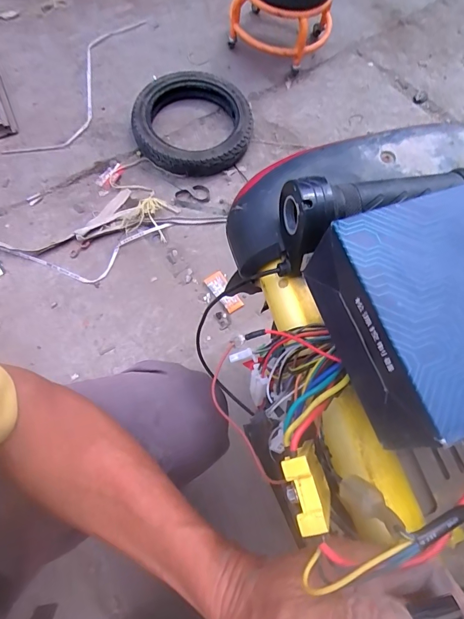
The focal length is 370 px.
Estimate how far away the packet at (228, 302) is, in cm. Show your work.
Opposite edges: (211, 274), (238, 309)
Actual size ≈ 11.3 cm
Size in pixels = sqrt((238 - 211)^2 + (309 - 274)^2) = 44 px
Depth = focal length * actual size / size in pixels = 370 * 11.3 / 44 = 95.0 cm
